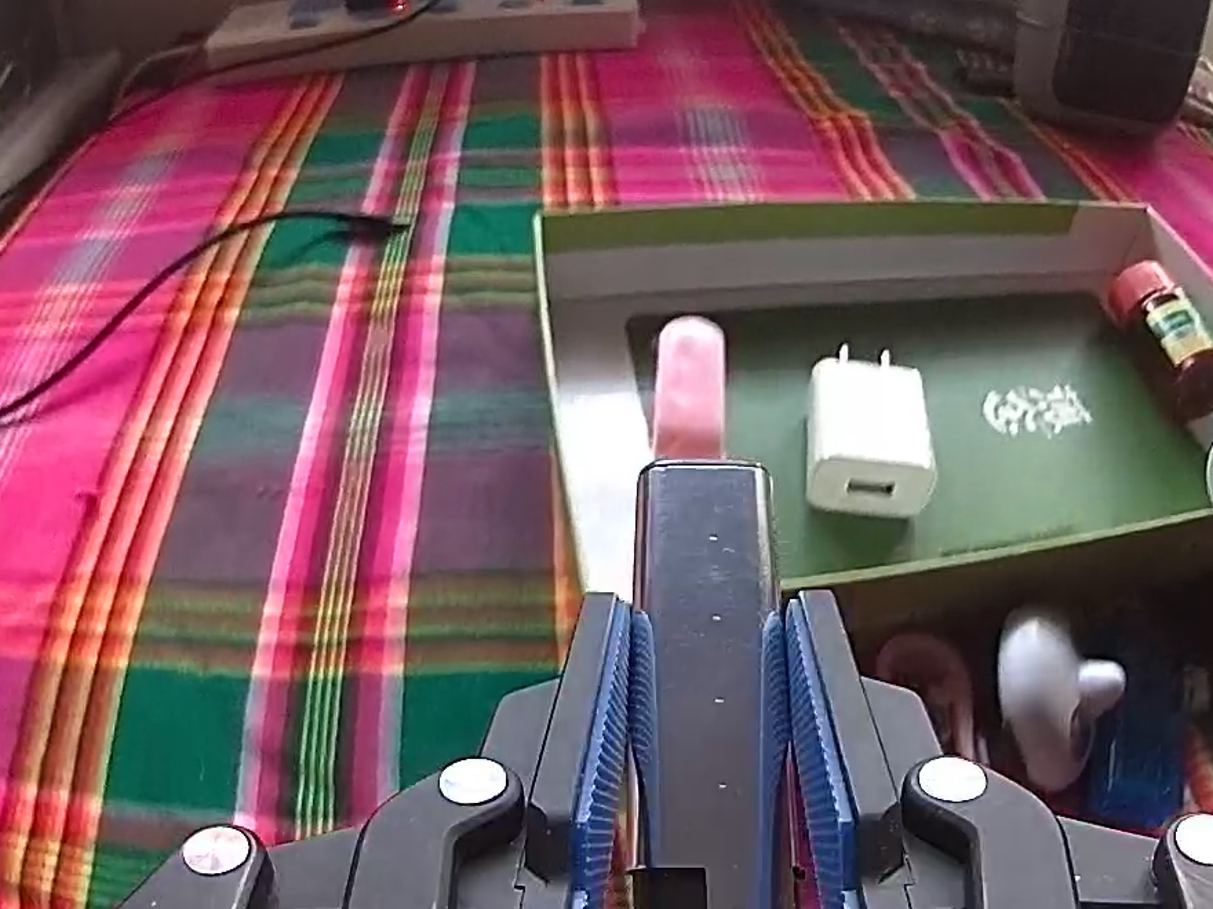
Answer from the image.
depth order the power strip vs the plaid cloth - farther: The power strip
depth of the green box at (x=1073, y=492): 23.8 centimetres
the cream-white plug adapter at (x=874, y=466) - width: 3.3 centimetres
